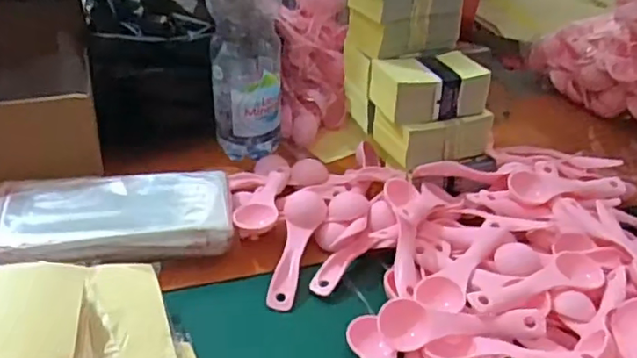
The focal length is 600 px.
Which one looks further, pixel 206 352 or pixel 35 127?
pixel 35 127

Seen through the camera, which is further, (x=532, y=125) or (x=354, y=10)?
(x=532, y=125)

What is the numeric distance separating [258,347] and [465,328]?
14.4 cm

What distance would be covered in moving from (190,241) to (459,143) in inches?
10.33

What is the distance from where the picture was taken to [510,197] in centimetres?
51.7

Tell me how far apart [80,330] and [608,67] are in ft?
2.050

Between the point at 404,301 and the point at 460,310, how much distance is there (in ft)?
0.136

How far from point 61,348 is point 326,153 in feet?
1.192

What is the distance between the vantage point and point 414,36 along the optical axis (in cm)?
56.9

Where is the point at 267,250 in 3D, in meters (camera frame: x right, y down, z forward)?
(-0.043, 0.061, 0.509)

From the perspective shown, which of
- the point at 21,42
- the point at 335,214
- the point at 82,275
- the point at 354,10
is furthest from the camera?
the point at 21,42

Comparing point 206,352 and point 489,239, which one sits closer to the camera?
point 206,352

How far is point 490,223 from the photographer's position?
492 mm

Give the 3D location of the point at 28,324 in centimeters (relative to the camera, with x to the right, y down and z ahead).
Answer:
(-17.0, 8.5, 34.9)

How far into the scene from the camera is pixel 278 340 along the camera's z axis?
16.83 inches

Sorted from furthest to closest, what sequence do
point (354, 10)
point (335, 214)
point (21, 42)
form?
point (21, 42) → point (354, 10) → point (335, 214)

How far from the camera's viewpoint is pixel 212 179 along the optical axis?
51.8 cm

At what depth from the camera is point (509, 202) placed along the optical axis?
516mm

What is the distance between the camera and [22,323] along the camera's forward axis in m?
0.349

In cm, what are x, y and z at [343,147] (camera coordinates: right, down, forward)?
(2.7, -3.4, 64.7)

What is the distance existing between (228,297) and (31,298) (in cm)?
14.6

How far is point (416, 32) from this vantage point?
567 millimetres

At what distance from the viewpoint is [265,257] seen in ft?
1.642
